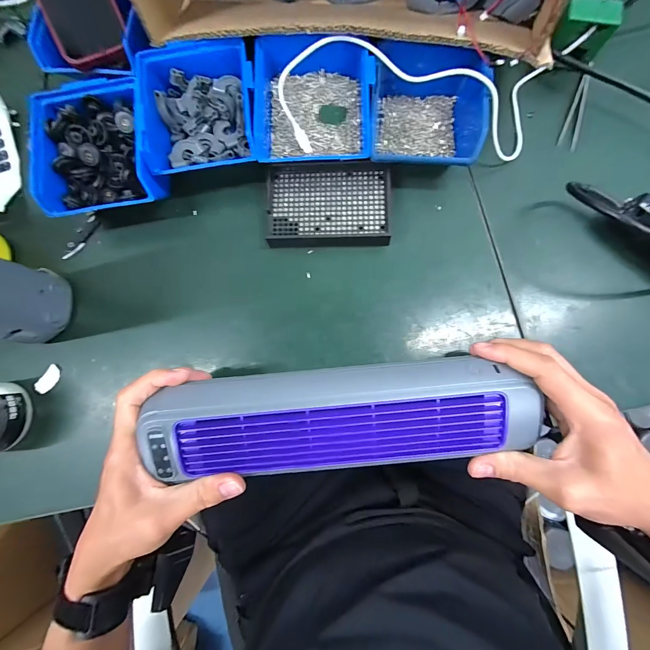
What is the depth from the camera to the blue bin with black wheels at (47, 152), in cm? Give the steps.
Edges: (28, 178), (169, 179)
Real size parallel to the image plane: about 15.7 cm
Apparent size = sqrt((169 - 28)^2 + (179 - 178)^2) = 141 px
Focal length: about 310 px
Distance from the camera = focal length * real size / apparent size = 310 * 15.7 / 141 = 34.5 cm
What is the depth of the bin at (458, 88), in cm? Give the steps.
Edges: (431, 44), (431, 164)
Real size parallel to the image plane: about 12.8 cm
Apparent size = 164 - 44 = 120 px
Distance from the camera = focal length * real size / apparent size = 310 * 12.8 / 120 = 33.1 cm
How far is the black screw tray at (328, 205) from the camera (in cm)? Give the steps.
Edges: (267, 206), (389, 204)
Real size parallel to the image plane: about 13.6 cm
Apparent size = sqrt((389 - 267)^2 + (206 - 204)^2) = 122 px
Distance from the camera = focal length * real size / apparent size = 310 * 13.6 / 122 = 34.6 cm
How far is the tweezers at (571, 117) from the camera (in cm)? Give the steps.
Edges: (584, 74), (561, 144)
Real size parallel to the image plane: about 8.4 cm
Apparent size = sqrt((584 - 561)^2 + (144 - 74)^2) = 74 px
Distance from the camera = focal length * real size / apparent size = 310 * 8.4 / 74 = 35.2 cm
